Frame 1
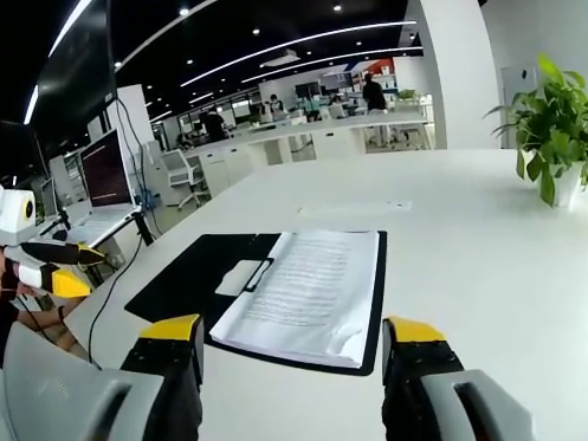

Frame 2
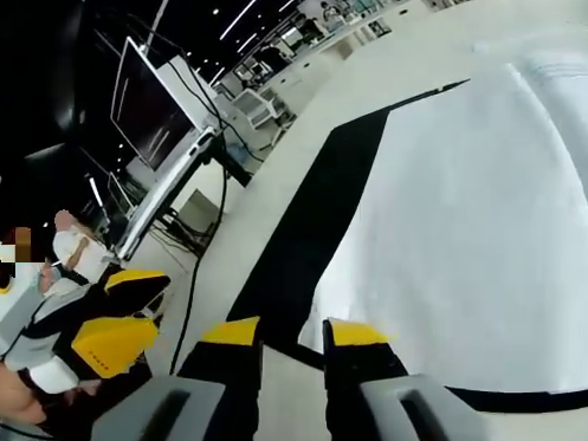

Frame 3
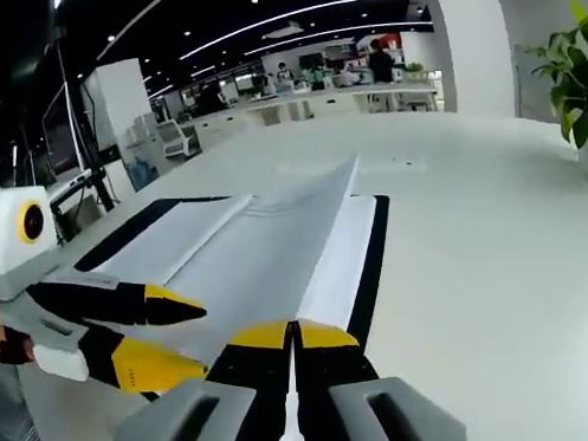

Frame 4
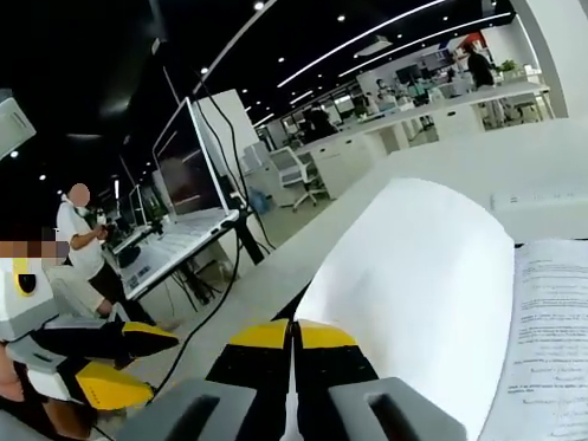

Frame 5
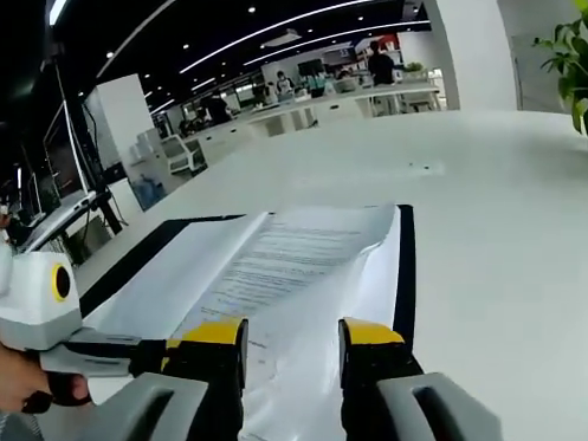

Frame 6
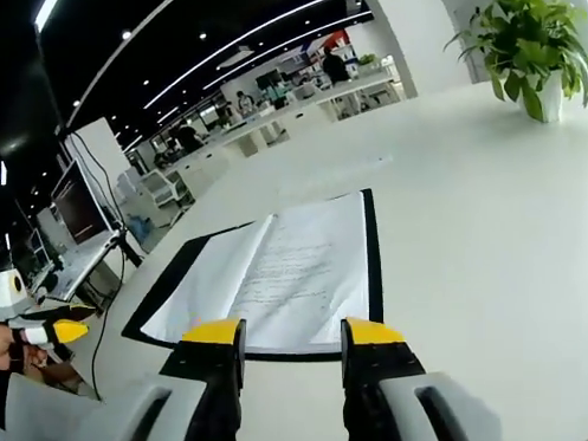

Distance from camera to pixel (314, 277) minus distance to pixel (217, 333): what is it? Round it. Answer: 22 centimeters
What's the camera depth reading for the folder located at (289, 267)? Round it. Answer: 35 centimeters
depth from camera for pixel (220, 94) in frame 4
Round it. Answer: 429 centimeters
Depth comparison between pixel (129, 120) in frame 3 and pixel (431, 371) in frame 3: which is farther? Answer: Pixel (129, 120) in frame 3
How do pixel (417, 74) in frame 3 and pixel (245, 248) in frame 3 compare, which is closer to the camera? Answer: Pixel (245, 248) in frame 3
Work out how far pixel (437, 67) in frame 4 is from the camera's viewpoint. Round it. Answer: 352 centimeters
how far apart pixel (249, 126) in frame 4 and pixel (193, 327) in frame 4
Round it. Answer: 468 centimeters
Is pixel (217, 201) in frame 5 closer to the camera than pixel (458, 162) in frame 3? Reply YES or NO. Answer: NO
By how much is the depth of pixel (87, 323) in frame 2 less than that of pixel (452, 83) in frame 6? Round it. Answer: 194 centimeters
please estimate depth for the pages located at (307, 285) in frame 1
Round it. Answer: 39 centimeters
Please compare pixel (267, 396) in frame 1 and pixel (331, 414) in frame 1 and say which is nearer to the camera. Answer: Pixel (331, 414) in frame 1
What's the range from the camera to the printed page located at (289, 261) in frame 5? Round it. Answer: 25 centimeters
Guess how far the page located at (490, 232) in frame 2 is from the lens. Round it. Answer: 11 centimeters
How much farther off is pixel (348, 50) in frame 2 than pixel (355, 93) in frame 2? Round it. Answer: 197 centimeters
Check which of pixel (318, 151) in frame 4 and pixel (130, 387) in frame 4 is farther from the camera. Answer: Pixel (318, 151) in frame 4
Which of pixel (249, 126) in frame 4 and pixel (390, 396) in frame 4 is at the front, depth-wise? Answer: Pixel (390, 396) in frame 4
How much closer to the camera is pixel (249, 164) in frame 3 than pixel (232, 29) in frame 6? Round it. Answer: 314 centimeters
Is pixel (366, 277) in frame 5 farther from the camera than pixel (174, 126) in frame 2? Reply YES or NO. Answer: NO
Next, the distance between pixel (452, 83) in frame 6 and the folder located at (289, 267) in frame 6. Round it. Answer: 289 centimeters
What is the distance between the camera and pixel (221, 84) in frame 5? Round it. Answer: 501 centimeters
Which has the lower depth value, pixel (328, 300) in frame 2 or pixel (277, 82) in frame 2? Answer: Pixel (328, 300) in frame 2
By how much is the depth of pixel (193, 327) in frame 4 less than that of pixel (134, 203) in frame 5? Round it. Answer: 136 centimeters
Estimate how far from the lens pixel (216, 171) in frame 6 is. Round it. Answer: 272 centimeters
